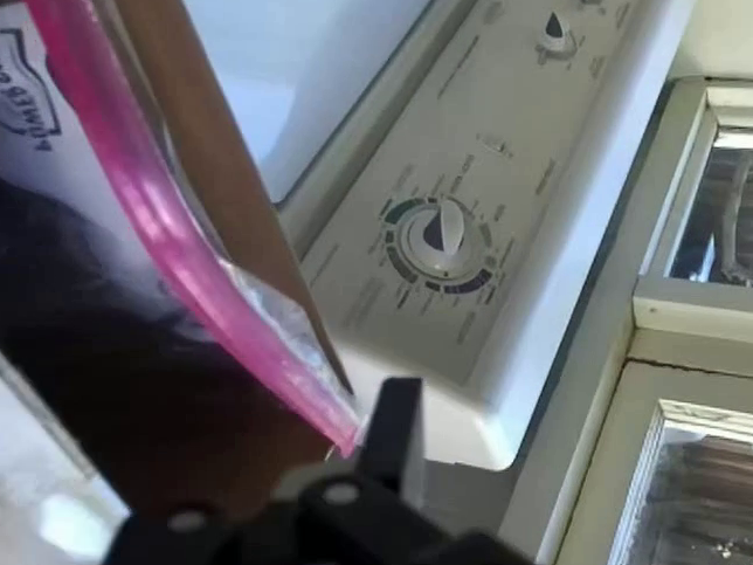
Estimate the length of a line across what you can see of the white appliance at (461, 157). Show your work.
Physical span ≈ 22.6 cm
Opposite edges: (378, 124), (611, 216)
Span in the image = √((611 - 378)² + (216 - 124)²) = 251 px
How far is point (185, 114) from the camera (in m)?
0.240
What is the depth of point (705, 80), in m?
1.211
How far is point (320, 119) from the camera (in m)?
0.675
